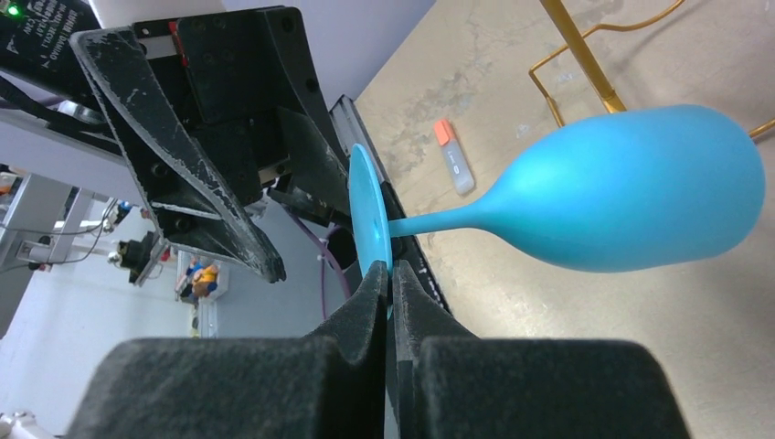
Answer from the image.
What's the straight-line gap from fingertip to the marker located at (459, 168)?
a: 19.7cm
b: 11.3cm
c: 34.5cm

c

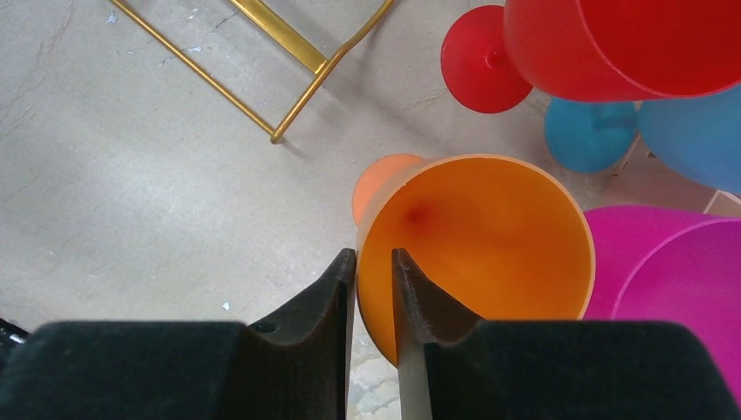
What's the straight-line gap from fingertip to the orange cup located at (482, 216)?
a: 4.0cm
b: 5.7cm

b

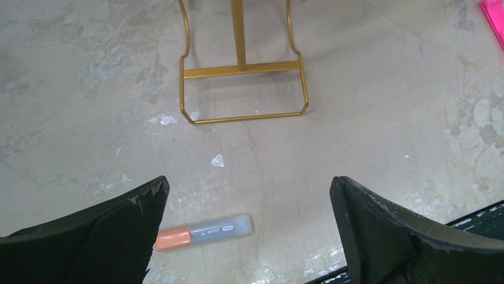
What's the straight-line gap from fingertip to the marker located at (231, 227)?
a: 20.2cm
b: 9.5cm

a

